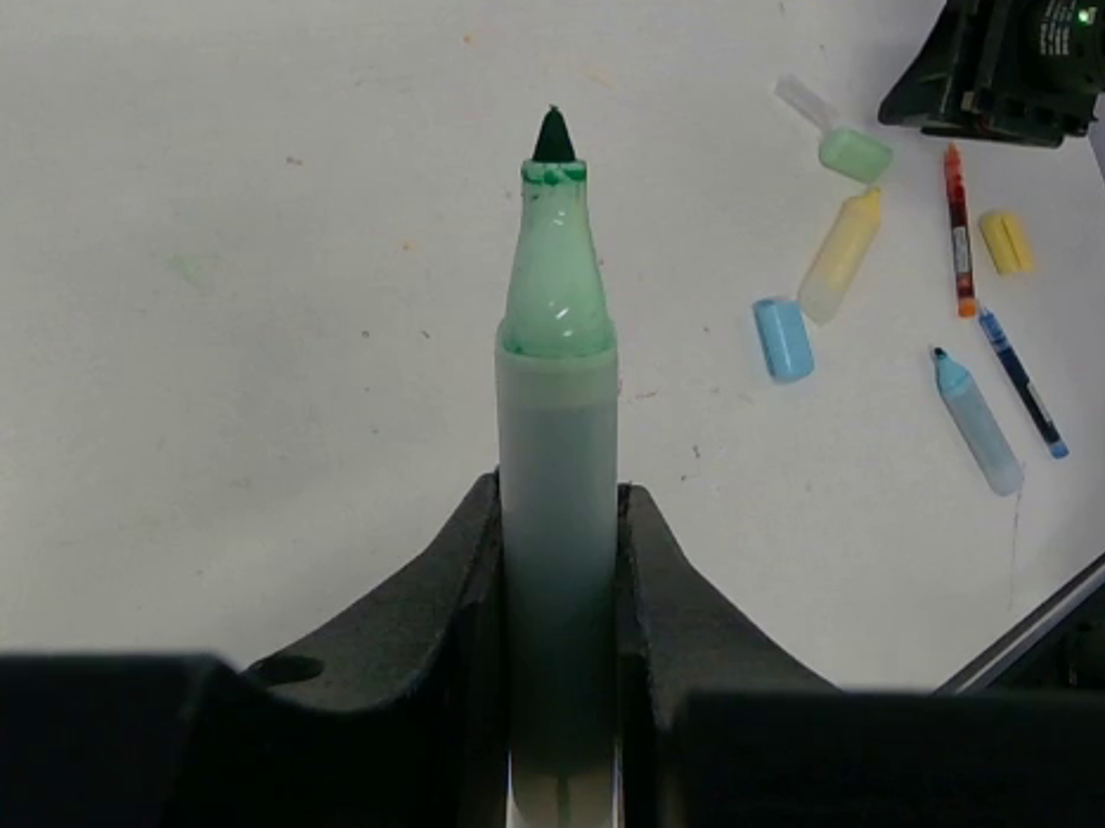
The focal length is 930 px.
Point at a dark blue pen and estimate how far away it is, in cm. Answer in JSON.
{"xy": [1011, 363], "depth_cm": 60.0}
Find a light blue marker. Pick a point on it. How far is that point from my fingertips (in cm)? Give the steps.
Where the fingertips would meet: pixel (575, 502), depth ~ 14.9 cm
Light blue marker: pixel (959, 391), depth ~ 55.7 cm
Ahead = object depth - fingertip depth = 55.7 - 14.9 = 40.8 cm
Right of the fingertips ~ 21.5 cm
Down from the fingertips ~ -1.8 cm
Total distance = sqrt(ahead**2 + right**2 + down**2) = sqrt(40.8**2 + 21.5**2 + (-1.8)**2) = 46.2 cm
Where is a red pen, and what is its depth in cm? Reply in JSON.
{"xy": [954, 159], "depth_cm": 60.4}
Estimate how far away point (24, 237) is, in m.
0.318
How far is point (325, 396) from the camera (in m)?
0.364
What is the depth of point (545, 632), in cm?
11.2
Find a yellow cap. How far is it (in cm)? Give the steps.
Position in the image: (1006, 242)
Opposite edges: (995, 212), (1019, 273)
Size in pixels = sqrt((1019 - 995)**2 + (273 - 212)**2) = 66 px
True size ~ 4.4 cm
Depth = focal length * true size / size in pixels = 930 * 4.4 / 66 = 62.0 cm
